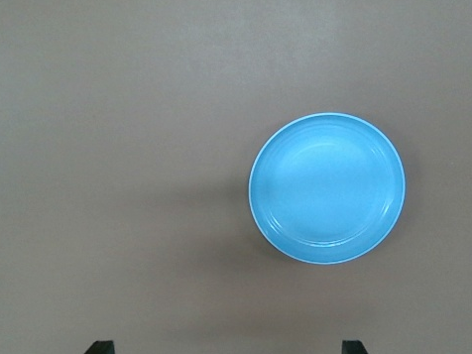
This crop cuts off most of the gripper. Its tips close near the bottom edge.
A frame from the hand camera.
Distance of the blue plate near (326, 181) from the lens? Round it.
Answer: Depth: 50 centimeters.
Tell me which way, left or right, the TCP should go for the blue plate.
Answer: I'm going with right.
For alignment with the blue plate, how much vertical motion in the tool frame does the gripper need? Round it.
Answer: 6 centimeters up relative to the gripper axis.
